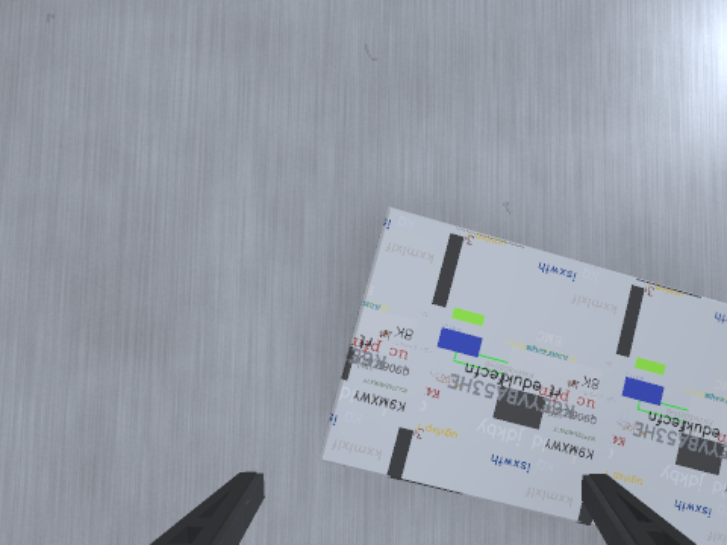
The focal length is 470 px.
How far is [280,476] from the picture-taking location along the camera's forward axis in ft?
0.533

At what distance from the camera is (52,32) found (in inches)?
6.70

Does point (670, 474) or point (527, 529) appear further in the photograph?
point (527, 529)

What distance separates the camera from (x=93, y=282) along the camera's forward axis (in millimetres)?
166

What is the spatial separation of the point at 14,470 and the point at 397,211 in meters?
0.149

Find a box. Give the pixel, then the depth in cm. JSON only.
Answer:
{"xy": [552, 382], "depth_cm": 12.4}

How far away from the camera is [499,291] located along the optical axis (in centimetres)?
12.5

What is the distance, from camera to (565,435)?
12.3cm

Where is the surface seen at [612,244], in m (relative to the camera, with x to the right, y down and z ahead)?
(0.093, -0.010, 0.168)

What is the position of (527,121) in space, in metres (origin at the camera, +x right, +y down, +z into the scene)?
(0.061, -0.056, 0.170)

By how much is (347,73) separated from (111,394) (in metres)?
0.136

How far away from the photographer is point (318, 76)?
17.0 cm

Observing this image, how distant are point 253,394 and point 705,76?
0.206 m

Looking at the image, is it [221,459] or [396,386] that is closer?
[396,386]

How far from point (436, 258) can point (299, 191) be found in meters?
0.065

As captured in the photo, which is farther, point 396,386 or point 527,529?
point 527,529

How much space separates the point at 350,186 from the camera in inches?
6.63

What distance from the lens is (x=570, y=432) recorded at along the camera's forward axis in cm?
12.3
